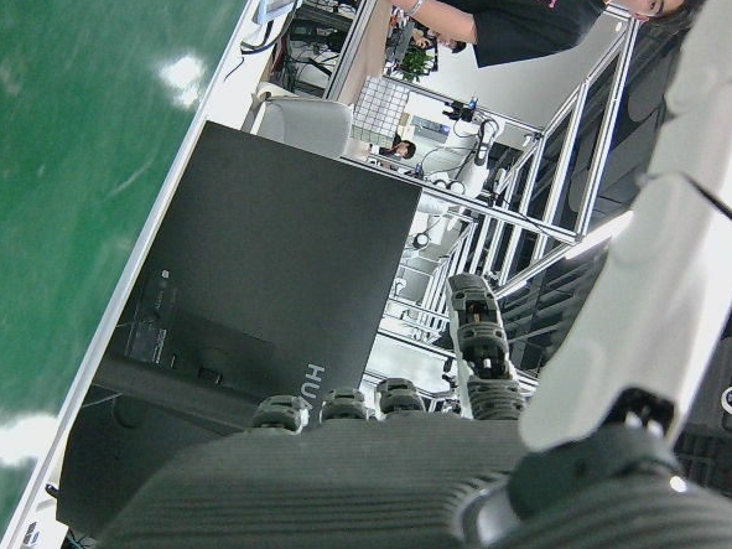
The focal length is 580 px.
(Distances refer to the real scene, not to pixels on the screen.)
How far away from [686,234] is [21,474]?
25.9cm

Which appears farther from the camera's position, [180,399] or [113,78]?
[180,399]

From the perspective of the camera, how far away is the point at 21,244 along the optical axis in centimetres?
18.3

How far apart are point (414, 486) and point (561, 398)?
0.025 metres

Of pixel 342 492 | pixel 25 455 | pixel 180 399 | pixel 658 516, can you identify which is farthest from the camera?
pixel 180 399

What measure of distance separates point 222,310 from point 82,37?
0.469m

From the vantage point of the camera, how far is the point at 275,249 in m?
0.619

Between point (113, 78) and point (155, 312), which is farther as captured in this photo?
point (155, 312)

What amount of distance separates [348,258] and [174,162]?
13.19 inches

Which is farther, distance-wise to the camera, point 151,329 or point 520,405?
point 151,329

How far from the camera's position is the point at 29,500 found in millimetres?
249

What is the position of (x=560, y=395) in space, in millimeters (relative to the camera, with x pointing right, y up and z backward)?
(26, -16, -76)

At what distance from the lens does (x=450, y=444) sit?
95 mm

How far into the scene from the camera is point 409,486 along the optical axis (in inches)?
3.29

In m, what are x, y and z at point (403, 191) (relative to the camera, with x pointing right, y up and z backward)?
(0.039, 0.088, -0.608)

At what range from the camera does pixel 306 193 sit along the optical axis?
617 mm

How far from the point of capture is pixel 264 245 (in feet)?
2.034

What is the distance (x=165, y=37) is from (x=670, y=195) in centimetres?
21.4

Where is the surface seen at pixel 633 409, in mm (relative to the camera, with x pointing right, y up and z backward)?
(33, -17, -71)

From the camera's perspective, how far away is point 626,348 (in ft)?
0.231

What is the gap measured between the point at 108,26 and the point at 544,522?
0.194 metres

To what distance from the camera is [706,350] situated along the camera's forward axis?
71 mm

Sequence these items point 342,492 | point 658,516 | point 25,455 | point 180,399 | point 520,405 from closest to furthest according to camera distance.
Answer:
point 658,516, point 342,492, point 520,405, point 25,455, point 180,399
